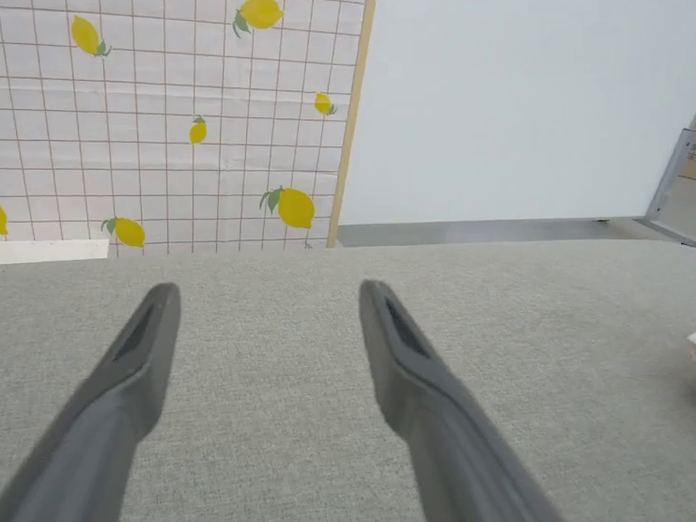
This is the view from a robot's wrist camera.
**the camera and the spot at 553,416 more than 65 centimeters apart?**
No.

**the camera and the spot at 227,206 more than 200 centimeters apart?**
No.

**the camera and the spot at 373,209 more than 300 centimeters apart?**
No.

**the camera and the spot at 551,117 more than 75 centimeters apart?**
Yes.

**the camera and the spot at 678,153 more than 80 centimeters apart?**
Yes.

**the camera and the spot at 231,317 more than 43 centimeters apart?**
No.

